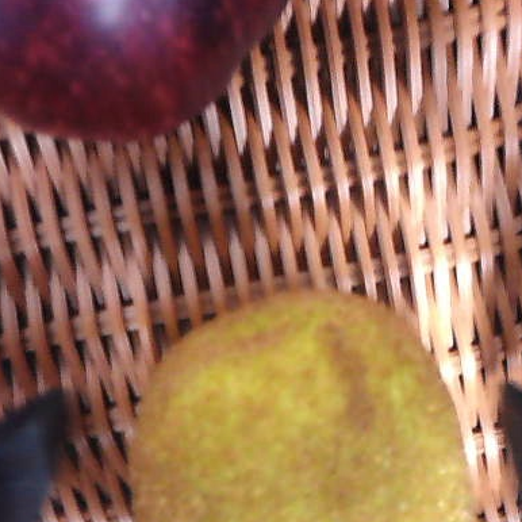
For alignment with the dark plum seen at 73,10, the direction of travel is left.
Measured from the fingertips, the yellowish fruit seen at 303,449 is 1.4 in away.
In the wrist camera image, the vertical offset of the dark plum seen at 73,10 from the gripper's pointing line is 2.8 in up.
